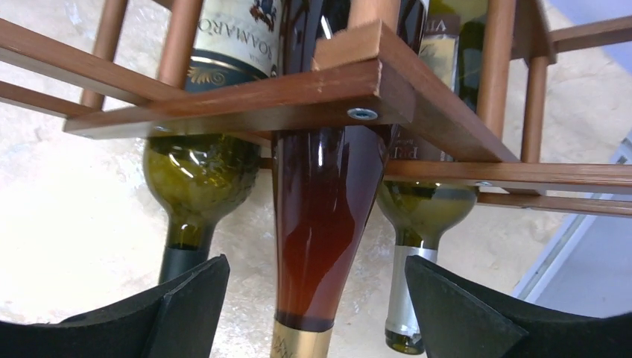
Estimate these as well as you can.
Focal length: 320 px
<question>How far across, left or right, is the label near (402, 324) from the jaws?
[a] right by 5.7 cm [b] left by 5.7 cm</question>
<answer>a</answer>
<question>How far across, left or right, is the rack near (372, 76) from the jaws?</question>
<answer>right by 1.3 cm</answer>
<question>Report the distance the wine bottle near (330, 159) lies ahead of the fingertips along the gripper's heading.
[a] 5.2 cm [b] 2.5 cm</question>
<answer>b</answer>
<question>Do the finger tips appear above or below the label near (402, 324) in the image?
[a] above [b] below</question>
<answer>a</answer>
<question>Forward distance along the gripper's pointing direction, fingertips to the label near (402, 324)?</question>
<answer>1.1 cm</answer>
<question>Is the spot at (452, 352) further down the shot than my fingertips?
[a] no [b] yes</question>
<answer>b</answer>
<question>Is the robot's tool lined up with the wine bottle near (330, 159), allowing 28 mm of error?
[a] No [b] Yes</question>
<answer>a</answer>
